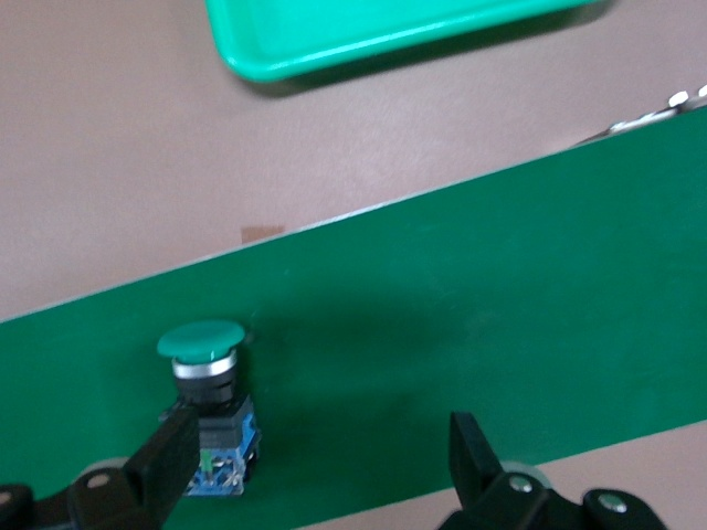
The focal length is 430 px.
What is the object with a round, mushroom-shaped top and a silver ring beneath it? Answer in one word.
Button
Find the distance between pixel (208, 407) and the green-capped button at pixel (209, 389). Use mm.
10 millimeters
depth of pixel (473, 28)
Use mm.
243 millimeters
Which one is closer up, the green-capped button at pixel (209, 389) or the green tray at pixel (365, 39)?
the green-capped button
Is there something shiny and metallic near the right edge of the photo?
Yes, there is.
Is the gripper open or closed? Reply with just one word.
Open
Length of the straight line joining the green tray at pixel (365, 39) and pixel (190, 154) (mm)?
132 millimeters
